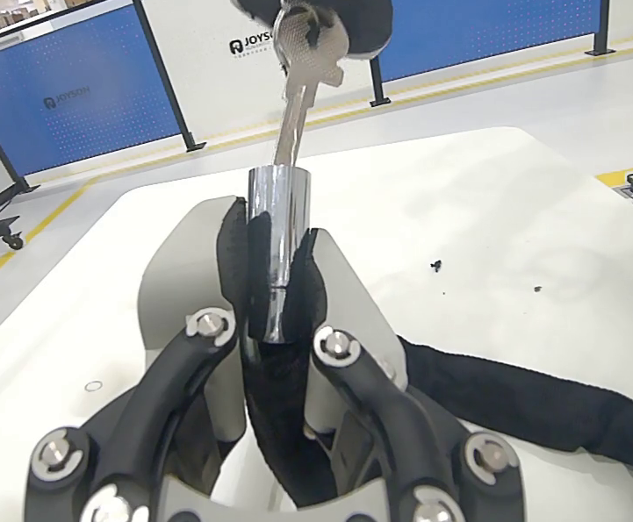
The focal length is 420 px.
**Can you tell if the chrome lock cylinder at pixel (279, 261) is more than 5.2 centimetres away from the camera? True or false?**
true

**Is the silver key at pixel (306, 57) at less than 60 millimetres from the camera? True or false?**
false

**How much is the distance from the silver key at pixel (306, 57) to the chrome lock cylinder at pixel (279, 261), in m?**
My estimate is 0.065 metres.

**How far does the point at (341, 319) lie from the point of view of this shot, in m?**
About 0.099 metres.

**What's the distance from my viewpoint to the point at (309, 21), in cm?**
12.4 centimetres, roughly.

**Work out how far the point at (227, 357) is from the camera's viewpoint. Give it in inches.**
Looks like 3.5 inches.

